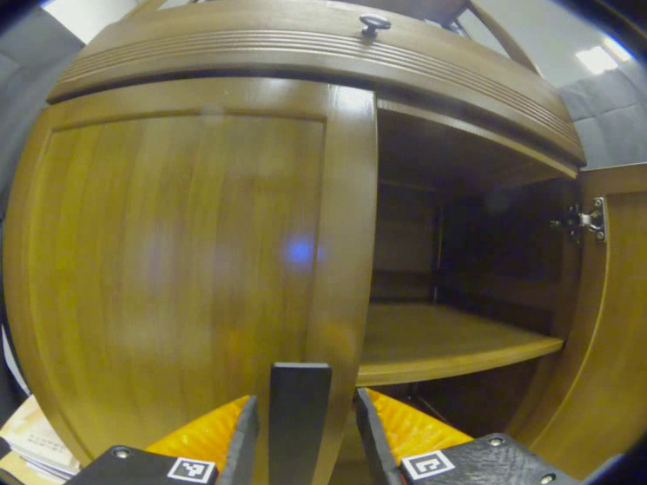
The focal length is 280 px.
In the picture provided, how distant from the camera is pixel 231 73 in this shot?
15.5cm

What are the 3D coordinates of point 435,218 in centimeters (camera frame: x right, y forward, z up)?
(24.0, 55.9, 6.1)

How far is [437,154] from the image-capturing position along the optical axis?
0.905 feet

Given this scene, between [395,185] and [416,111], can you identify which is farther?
[395,185]

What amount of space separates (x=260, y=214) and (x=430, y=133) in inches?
6.79

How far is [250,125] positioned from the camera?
14.9 centimetres

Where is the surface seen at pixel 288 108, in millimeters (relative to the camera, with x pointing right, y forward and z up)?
(-20, 155, 96)

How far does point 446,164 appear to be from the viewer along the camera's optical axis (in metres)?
0.31

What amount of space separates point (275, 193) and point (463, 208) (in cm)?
43.9

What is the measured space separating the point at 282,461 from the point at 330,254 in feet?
0.50

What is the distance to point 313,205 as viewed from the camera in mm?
158

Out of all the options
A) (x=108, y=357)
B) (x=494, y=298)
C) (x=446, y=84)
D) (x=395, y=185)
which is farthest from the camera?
(x=395, y=185)

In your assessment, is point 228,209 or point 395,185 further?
point 395,185

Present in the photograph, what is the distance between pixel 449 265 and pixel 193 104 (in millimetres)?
518

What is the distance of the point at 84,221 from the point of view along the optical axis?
0.398 ft

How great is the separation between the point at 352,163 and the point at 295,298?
97mm

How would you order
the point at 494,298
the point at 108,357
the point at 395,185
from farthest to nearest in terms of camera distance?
the point at 395,185
the point at 494,298
the point at 108,357

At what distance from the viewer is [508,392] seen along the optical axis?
0.905ft

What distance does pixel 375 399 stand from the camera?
4.74 inches

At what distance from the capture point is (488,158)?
0.806 feet

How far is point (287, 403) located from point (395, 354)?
132mm

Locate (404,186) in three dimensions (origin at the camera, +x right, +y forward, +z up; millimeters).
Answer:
(163, 531, 129)

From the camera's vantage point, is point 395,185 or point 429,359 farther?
point 395,185
